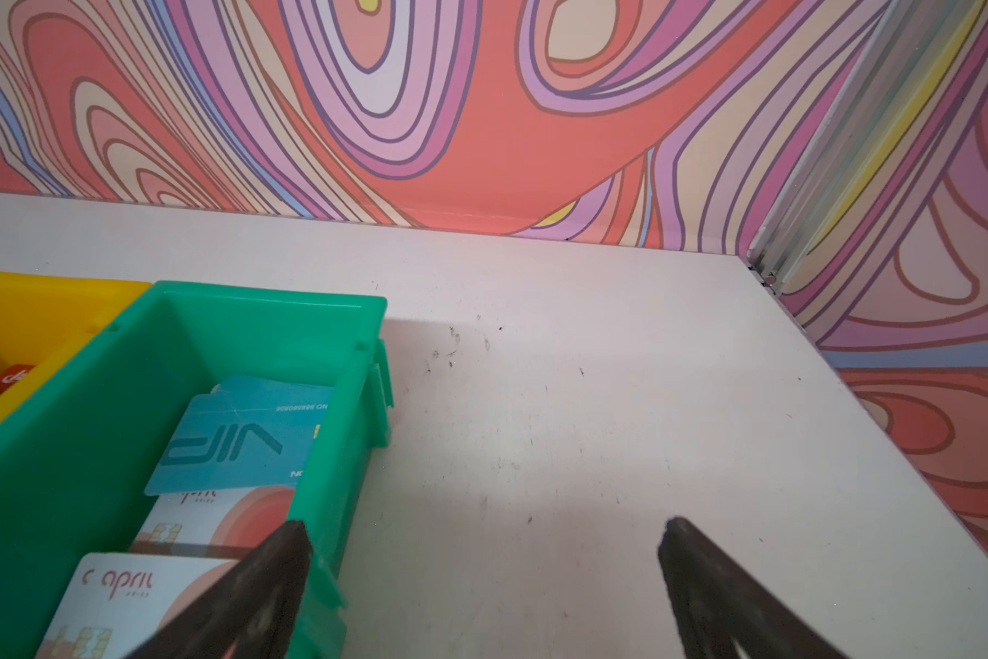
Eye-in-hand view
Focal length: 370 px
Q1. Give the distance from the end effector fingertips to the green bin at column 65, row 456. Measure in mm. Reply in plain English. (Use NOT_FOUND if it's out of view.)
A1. That's about 164 millimetres.

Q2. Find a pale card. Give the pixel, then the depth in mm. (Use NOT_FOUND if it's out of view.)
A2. column 115, row 582, 146 millimetres

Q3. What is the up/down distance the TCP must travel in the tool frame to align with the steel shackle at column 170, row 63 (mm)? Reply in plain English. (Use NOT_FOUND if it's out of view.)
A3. NOT_FOUND

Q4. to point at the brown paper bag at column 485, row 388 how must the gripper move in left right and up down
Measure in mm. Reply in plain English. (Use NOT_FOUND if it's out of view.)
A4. NOT_FOUND

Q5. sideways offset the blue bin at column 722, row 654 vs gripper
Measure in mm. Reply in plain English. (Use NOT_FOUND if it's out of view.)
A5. NOT_FOUND

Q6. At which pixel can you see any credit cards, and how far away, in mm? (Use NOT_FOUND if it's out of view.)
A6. column 230, row 445, 187 millimetres

